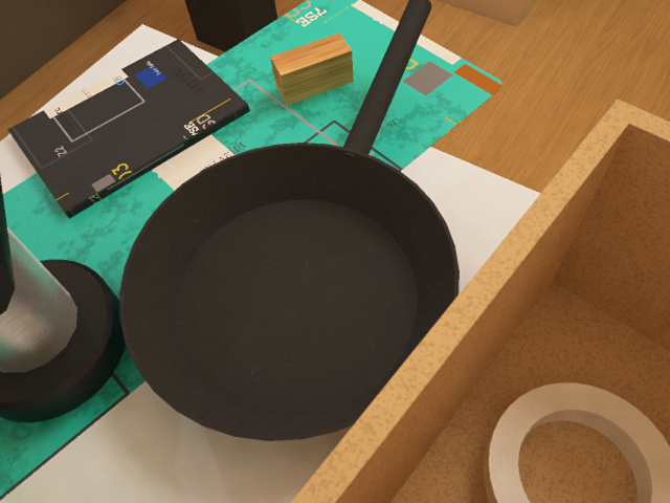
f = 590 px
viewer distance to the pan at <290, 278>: 46.4 centimeters.
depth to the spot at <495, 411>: 40.0 centimeters.
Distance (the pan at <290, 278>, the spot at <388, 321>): 8.5 centimeters.
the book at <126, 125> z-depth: 56.0 centimeters.
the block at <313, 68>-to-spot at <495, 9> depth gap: 138.1 centimeters.
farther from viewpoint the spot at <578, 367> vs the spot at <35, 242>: The spot at <35, 242>.
